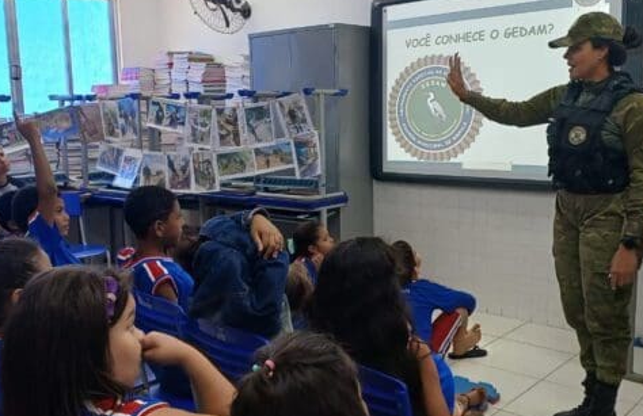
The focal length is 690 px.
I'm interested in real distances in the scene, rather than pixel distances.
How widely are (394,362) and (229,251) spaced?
0.58 meters

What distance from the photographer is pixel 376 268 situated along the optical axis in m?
1.59

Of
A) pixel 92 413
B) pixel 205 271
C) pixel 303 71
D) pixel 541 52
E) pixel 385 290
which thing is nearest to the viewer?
pixel 92 413

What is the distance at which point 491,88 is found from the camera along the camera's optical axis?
419 centimetres

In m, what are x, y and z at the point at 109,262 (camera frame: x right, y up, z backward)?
(-1.52, -0.39, -4.89)

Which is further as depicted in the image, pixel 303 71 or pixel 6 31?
pixel 6 31

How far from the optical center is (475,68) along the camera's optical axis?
4242mm

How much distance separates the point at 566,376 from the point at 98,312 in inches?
112

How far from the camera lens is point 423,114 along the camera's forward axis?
14.8 ft

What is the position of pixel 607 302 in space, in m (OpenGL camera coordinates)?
(1.08, -0.36, -2.64)

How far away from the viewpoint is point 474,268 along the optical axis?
4.45 m

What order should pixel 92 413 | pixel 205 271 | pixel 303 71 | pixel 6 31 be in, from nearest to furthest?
1. pixel 92 413
2. pixel 205 271
3. pixel 303 71
4. pixel 6 31

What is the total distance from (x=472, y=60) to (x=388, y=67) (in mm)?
640

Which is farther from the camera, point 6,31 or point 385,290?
point 6,31

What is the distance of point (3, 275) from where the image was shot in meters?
1.57

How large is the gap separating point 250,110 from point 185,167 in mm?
541

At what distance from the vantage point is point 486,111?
3080 mm

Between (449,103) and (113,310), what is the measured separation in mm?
3503

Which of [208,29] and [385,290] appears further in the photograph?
[208,29]

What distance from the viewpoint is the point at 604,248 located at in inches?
103

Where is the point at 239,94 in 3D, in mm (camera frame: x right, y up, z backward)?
(-479, 665, -3968)

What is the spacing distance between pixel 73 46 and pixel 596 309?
211 inches

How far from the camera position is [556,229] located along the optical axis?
9.31ft
